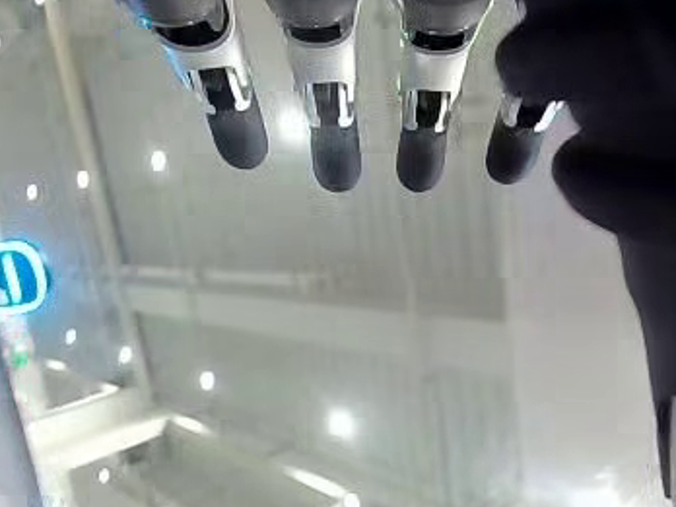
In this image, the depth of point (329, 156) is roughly 0.19 meters.
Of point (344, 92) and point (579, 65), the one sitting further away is point (344, 92).
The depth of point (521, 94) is 0.07 meters.
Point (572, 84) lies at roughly 0.06 meters from the camera.
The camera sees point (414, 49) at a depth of 0.14 meters.
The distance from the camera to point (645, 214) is 0.06 meters.
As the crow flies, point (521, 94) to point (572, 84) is 0.01 meters.
